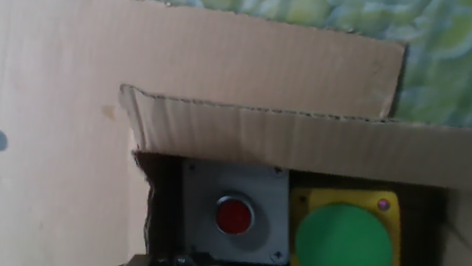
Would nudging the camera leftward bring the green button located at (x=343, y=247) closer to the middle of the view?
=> no
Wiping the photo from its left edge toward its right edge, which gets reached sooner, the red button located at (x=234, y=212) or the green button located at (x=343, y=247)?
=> the red button
